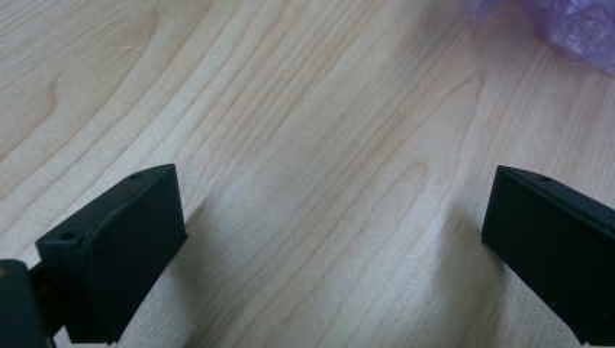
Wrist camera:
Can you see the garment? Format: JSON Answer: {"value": false}
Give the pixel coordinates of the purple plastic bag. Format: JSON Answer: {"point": [563, 25]}
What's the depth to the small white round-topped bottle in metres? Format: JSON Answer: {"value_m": null}
